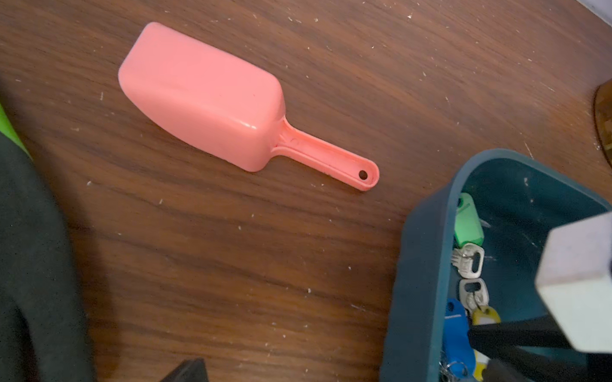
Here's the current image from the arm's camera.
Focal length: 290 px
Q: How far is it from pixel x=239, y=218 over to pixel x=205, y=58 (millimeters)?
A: 82 millimeters
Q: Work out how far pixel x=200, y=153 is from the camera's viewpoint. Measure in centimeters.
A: 17.8 centimeters
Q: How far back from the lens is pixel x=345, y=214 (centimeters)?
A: 19.3 centimeters
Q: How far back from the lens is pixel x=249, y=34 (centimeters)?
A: 20.9 centimeters
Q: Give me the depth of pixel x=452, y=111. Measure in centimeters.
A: 24.6 centimeters
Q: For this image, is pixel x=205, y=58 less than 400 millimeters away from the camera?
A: yes
